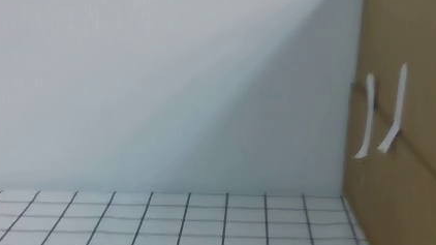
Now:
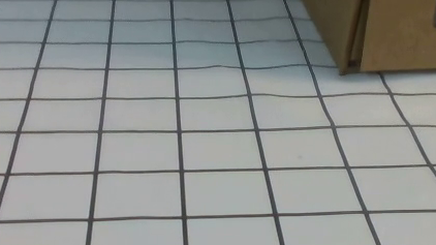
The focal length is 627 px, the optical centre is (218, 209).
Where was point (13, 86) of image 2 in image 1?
out of view
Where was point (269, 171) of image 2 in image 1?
out of view
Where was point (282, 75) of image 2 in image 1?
out of view
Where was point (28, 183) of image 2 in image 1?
out of view
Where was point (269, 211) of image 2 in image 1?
out of view
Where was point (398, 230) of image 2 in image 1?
out of view
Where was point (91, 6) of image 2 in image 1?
out of view
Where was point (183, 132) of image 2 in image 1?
out of view
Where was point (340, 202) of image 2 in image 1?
out of view
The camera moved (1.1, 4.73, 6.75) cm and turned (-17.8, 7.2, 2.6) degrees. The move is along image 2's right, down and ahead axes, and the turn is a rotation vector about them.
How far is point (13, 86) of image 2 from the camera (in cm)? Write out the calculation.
In image 1: out of view, so can't triangulate
Estimated depth ≈ 41.7 cm
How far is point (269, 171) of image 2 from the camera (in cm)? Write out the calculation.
In image 1: out of view, so can't triangulate
Estimated depth ≈ 35.4 cm
